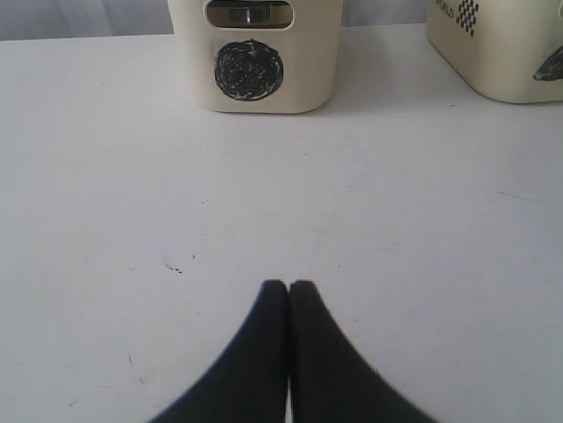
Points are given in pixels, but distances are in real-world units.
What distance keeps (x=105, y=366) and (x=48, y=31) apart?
62.7 centimetres

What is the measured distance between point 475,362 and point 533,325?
0.050 m

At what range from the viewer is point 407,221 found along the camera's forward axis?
0.367m

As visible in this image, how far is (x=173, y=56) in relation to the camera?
0.610 m

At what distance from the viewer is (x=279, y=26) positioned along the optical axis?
16.80 inches

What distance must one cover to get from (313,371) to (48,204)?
365mm

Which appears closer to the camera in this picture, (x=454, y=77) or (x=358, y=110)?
(x=358, y=110)

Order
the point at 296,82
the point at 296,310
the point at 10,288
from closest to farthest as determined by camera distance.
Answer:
1. the point at 296,310
2. the point at 10,288
3. the point at 296,82

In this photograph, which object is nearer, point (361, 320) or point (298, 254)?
point (361, 320)

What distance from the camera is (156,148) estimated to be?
1.476 feet

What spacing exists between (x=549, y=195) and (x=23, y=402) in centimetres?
39.6

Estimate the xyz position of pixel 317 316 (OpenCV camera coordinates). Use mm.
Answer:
(7, 21, 98)

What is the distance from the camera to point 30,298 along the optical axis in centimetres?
31.3

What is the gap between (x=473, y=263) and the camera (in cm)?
33.3

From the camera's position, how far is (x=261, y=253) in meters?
0.341

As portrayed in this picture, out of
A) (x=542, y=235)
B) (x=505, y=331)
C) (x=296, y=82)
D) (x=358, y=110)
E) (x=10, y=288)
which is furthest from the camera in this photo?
(x=358, y=110)

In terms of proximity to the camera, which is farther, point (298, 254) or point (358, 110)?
point (358, 110)

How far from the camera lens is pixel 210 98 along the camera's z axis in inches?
19.10

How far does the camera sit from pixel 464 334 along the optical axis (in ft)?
0.949

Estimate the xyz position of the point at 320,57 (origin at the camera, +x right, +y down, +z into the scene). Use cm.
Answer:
(3.8, -14.9, 45.2)

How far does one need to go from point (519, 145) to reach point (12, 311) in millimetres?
435

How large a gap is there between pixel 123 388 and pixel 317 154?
25.9cm

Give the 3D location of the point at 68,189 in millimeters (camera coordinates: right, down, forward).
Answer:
(-179, -18, 401)
